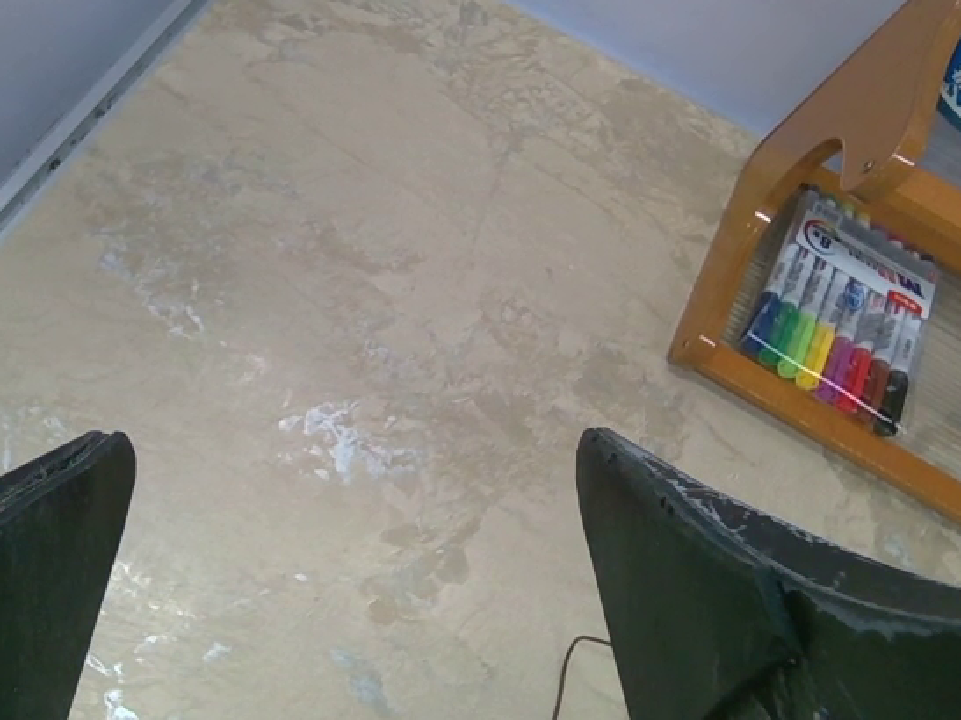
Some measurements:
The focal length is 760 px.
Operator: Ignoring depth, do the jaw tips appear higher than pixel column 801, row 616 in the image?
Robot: yes
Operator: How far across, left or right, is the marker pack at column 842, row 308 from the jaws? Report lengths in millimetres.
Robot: 281 to the right
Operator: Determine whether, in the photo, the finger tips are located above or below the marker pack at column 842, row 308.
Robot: below
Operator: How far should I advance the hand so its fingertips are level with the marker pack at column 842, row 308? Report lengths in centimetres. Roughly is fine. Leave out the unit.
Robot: 23
